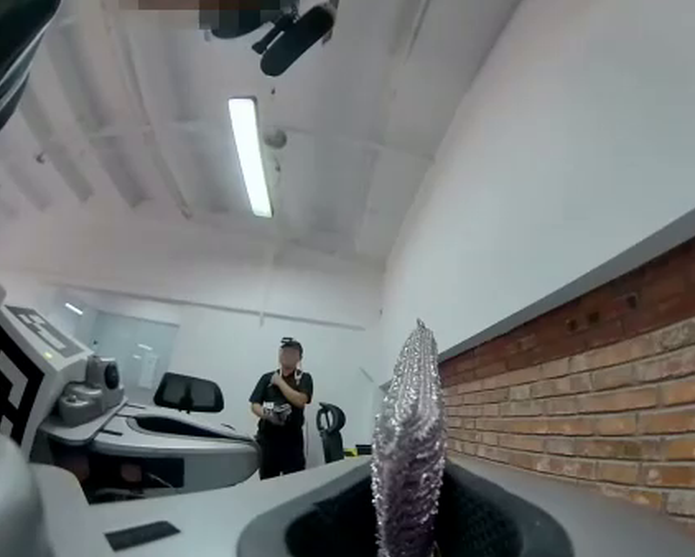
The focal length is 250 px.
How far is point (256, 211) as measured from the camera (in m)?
2.638

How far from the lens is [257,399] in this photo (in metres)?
1.902

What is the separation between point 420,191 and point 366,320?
1.606m

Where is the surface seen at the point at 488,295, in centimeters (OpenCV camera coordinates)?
(51.3, 4.9, 82.4)

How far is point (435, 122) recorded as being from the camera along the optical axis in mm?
1821

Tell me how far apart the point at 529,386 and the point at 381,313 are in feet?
8.049

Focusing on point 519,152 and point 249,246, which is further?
point 249,246

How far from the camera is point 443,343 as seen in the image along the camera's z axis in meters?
1.134

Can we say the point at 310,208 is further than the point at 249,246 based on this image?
No

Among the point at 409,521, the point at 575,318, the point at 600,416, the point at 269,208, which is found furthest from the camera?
the point at 269,208

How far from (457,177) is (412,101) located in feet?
2.753

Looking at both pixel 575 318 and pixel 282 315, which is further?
pixel 282 315

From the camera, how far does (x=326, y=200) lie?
2.815m

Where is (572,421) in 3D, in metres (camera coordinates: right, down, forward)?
(0.603, 0.372, 0.426)

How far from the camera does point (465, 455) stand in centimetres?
88.7

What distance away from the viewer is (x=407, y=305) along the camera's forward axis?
1947mm

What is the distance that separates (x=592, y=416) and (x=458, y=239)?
995 mm

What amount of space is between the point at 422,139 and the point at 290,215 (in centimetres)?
175.5

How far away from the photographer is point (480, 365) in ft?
3.252

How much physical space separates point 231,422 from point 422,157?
10.654 ft

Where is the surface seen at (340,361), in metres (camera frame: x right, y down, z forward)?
(-0.109, 0.947, 2.804)

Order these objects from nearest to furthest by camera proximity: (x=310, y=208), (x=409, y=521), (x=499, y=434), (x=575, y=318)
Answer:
1. (x=409, y=521)
2. (x=575, y=318)
3. (x=499, y=434)
4. (x=310, y=208)

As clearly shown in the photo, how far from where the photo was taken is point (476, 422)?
88.3 cm
